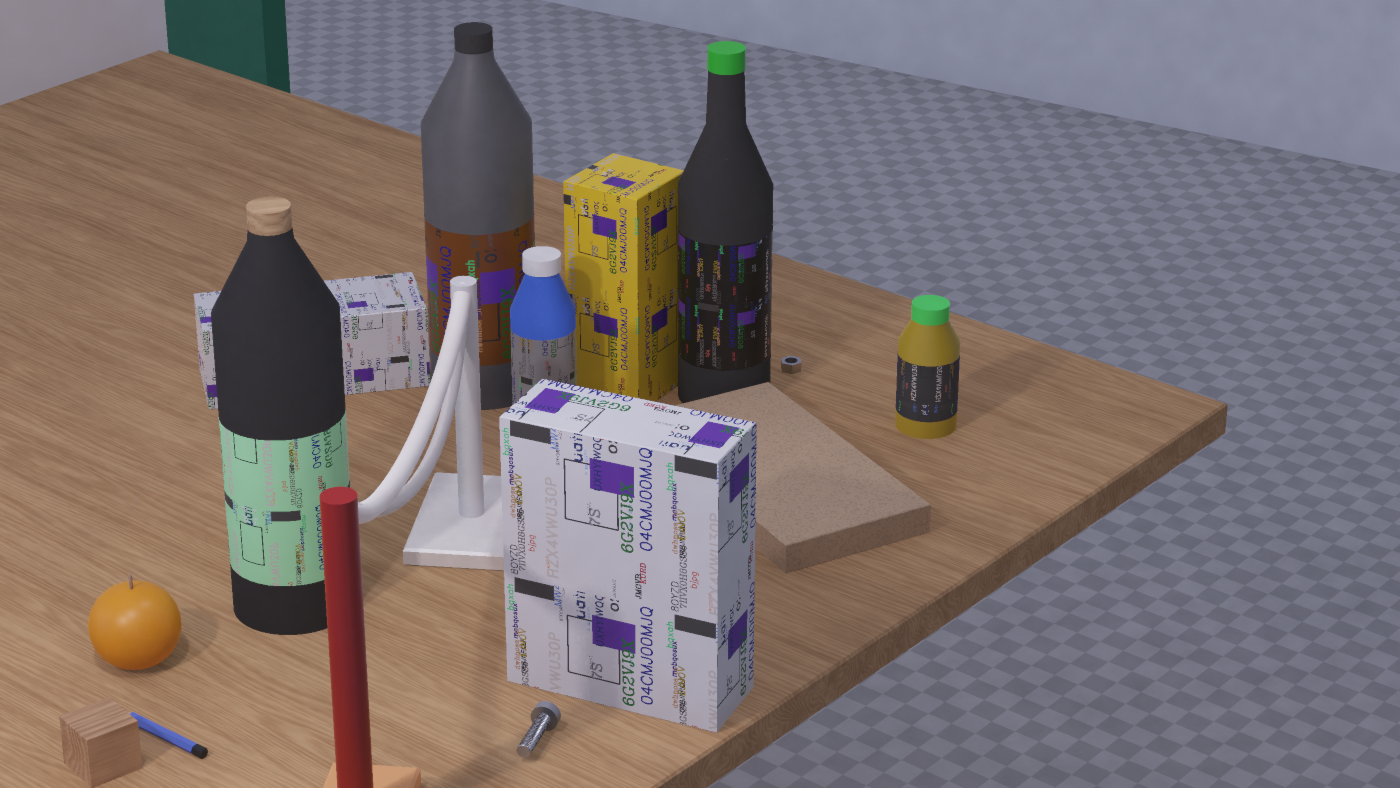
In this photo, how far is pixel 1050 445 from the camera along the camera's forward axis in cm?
238.4

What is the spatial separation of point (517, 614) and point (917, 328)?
48.4cm

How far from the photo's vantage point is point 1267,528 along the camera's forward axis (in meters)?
3.901

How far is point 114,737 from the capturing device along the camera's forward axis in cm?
194.6

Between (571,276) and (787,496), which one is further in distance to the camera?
(571,276)

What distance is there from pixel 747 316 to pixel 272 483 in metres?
0.483

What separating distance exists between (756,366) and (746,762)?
108.2cm

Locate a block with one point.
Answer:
(100, 742)

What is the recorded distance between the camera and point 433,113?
2.351m

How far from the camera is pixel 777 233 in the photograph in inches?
187.25

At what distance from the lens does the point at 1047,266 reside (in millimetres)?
4645

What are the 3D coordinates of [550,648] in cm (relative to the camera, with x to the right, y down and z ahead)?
(-10.2, 17.3, 203.9)

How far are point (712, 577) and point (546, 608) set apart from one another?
13.4 centimetres

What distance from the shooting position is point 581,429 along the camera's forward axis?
1.958 m

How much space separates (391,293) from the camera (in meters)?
2.468

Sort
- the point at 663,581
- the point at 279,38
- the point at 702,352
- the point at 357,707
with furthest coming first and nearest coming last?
1. the point at 279,38
2. the point at 702,352
3. the point at 663,581
4. the point at 357,707

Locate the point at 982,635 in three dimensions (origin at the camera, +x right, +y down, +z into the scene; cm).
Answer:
(34.5, 29.5, 366.0)

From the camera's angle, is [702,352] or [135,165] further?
[135,165]
